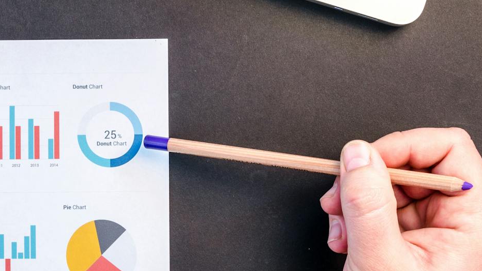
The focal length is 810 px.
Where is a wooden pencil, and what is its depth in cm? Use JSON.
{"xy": [297, 162], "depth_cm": 43.2}
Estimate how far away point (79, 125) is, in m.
0.463
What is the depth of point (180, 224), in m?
0.462
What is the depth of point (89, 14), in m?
0.465
